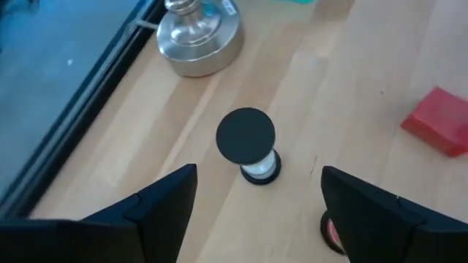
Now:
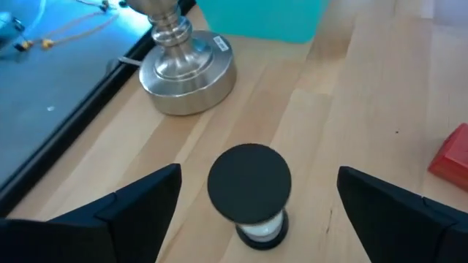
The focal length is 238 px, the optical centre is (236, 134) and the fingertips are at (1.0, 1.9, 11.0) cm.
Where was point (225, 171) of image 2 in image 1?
[228, 131]
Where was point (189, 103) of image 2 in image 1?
[202, 66]
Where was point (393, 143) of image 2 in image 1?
[375, 104]
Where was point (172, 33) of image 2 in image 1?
[184, 3]
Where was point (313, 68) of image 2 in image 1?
[314, 30]
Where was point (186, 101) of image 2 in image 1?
[199, 64]
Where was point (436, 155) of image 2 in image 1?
[409, 115]
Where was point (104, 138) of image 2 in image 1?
[133, 97]
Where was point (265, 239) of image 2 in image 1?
[261, 177]
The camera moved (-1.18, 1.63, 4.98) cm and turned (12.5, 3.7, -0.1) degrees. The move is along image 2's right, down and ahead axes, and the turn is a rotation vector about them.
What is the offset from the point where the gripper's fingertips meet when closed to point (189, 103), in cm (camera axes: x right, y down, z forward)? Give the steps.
In image 1: (202, 66)
Lens distortion: small
Without the rotation = (202, 66) rotated by (-12.5, -3.7, 0.1) degrees = (188, 119)
Shift in y = 119 - 103 = 16 px
Pixels from centre = 119 - 134 = -15 px
Depth = (focal length * move down - pixels from centre * move ahead) / shift = (238 * 1.63 - (-15) * 4.98) / 16 = (387.94 - (-74.7)) / 16 = 462.64 / 16 = 28.9 cm
Right of the camera = (x - centre x) * depth / focal length = (189 - 236) * 28.9 / 238 = -5.7 cm
Down from the camera = (y - centre y) * depth / focal length = (103 - 134) * 28.9 / 238 = -3.8 cm
From the fingertips = (right, down, depth) - fingertips = (-5.7, -3.8, 28.9) - (1.0, 1.9, 11.0) = (-6.7, -5.7, 17.9) cm
Between the fingers? no
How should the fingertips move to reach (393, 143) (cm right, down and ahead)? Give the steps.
In image 1: (375, 104)
Lens distortion: small
Without the rotation = (375, 104) rotated by (-12.5, -3.7, 0.1) degrees = (355, 157)
Shift in x = 355 - 393 = -38 px
Pixels from centre = 355 - 236 = 119 px
Depth = (focal length * move right - pixels from centre * move ahead) / shift = (238 * (-1.18) - 119 * 4.98) / (-38) = (-280.84 - 592.62) / (-38) = -873.46 / (-38) = 23.0 cm
Right of the camera ~ 15.4 cm
Down from the camera ~ 0.9 cm
From the fingertips = (right, down, depth) - fingertips = (15.4, 0.9, 23.0) - (1.0, 1.9, 11.0) = (14.4, -1.0, 12.0) cm
Between the fingers? no
